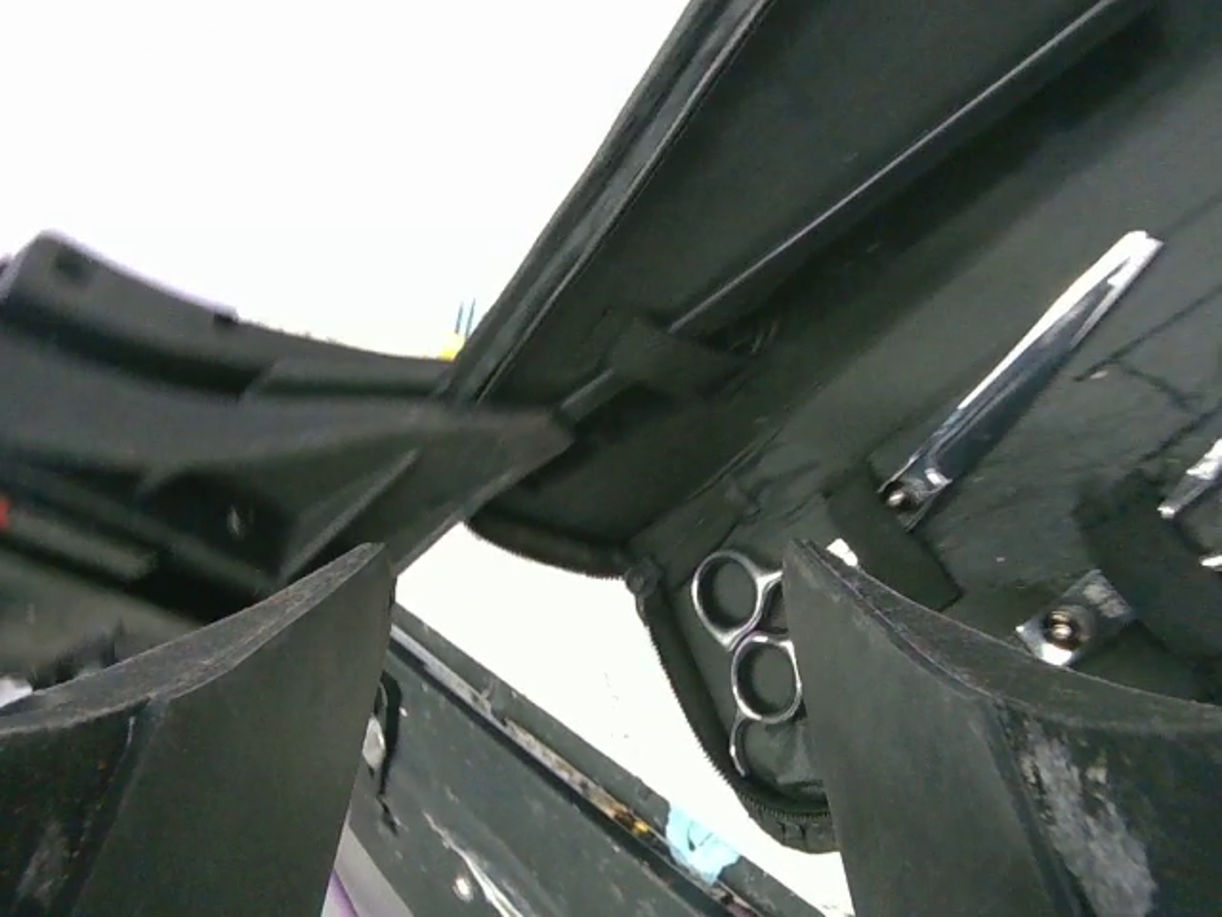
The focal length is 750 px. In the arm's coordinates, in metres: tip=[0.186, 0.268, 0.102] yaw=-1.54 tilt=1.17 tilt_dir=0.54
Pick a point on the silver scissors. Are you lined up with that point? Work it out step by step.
Silver scissors: pixel (745, 639)
Going straight down, the gripper lands at: (835, 543)
Offset right in the picture ≈ -0.025 m
Offset up in the picture ≈ -0.028 m
Picture right, in the arm's axes = (cos(yaw), sin(yaw)) = (cos(-1.54), sin(-1.54)) = (0.031, -1.000)
Picture up, in the arm's axes = (-sin(yaw), cos(yaw)) = (1.000, 0.031)
Move = offset right × picture right + offset up × picture up = -0.025 × (0.031, -1.000) + (-0.028) × (1.000, 0.031) = (-0.029, 0.024) m
Goal = tip + move = (0.186, 0.268) + (-0.029, 0.024) = (0.157, 0.292) m
Distance to move = √((-0.029)² + 0.024²) = 0.038 m
Lined up (within 0.02 m)? 0.038 ≥ 0.02, so no
